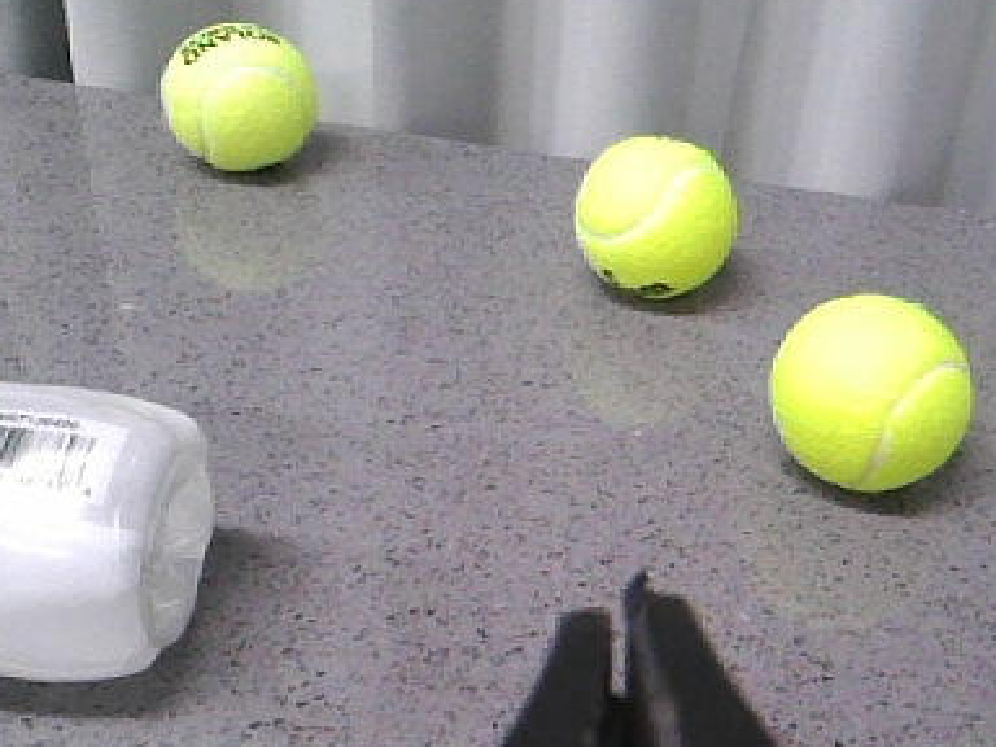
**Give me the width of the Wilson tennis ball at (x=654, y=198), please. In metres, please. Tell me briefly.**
The Wilson tennis ball at (x=654, y=198) is approximately 0.066 metres in width.

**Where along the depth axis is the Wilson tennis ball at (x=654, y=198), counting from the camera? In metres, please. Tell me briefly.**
The camera is separated from the Wilson tennis ball at (x=654, y=198) by 0.504 metres.

